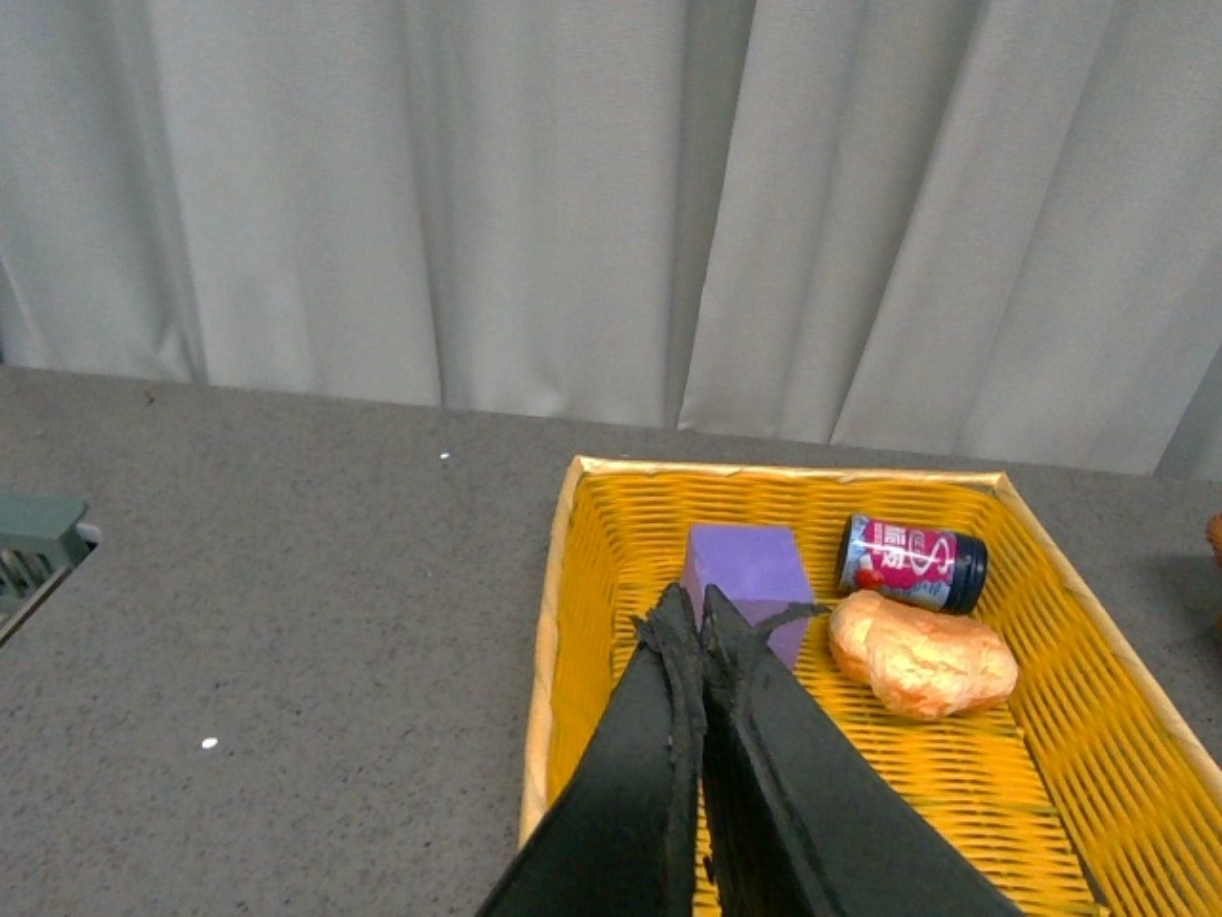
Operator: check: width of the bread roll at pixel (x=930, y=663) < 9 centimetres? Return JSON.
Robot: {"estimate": true}
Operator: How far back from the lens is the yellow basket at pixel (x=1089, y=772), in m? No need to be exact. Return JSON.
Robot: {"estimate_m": 0.36}
